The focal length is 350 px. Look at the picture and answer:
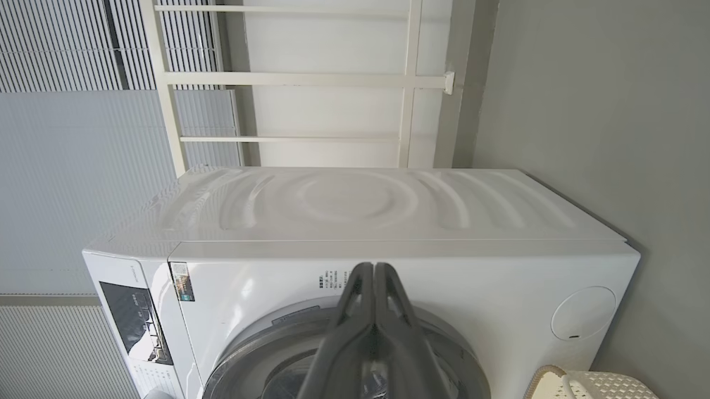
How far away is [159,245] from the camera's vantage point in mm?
486

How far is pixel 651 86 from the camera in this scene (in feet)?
1.636

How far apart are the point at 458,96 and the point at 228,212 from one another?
902 millimetres

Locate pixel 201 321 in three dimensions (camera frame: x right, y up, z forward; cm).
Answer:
(-21.7, -17.3, 49.0)

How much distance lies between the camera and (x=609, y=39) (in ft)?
1.915

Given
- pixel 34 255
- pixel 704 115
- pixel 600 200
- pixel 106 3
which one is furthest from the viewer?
pixel 34 255

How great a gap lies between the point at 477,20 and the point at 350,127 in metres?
0.530

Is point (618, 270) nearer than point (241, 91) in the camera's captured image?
Yes

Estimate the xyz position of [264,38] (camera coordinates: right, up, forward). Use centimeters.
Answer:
(-29.5, 52.9, 116.4)

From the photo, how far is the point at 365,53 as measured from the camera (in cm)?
119.1

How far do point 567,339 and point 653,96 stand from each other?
1.277ft

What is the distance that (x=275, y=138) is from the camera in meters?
1.223

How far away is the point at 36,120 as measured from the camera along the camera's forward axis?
1.208m

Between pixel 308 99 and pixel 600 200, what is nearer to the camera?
pixel 600 200

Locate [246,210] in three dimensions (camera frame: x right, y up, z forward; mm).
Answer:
(-177, -18, 571)

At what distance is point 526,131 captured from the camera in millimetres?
877

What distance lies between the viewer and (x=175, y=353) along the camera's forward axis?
0.513m

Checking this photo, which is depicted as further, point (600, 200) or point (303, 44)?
point (303, 44)

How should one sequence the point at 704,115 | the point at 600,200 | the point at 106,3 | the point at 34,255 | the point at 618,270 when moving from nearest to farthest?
the point at 704,115 → the point at 618,270 → the point at 600,200 → the point at 106,3 → the point at 34,255

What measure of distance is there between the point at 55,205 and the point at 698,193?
71.60 inches

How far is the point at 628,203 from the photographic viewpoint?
1.784 ft

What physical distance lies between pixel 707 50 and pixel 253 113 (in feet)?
3.811

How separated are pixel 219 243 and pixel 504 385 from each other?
19.42 inches
